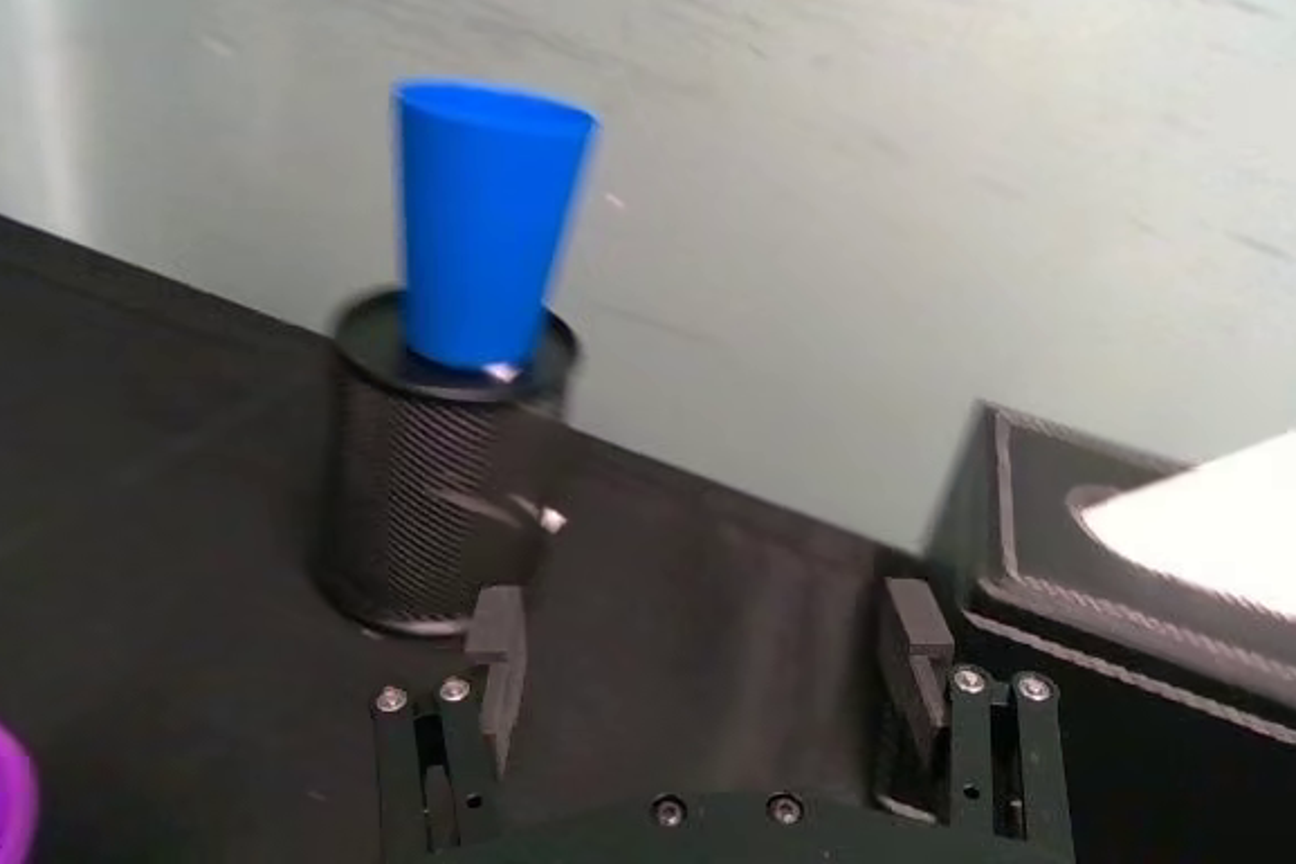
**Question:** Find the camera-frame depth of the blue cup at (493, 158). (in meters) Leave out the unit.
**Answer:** 0.25

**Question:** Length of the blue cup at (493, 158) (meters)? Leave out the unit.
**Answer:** 0.09

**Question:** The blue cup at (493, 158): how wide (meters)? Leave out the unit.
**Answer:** 0.05

